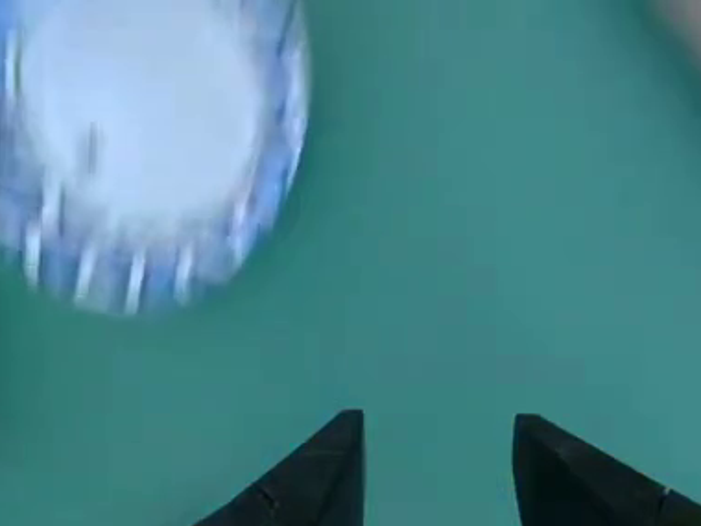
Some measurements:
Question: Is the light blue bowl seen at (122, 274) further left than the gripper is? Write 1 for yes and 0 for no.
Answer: 1

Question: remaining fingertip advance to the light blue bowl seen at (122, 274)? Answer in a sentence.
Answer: The light blue bowl seen at (122, 274) lies ahead of the gripper tips, along the gripper axis, by 20.3 centimeters.

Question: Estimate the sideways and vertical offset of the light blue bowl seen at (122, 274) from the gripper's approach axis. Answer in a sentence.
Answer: Aligning the claw with the light blue bowl seen at (122, 274) in the gripper's frame takes 14.5 centimeters to the left and 2.3 centimeters down.

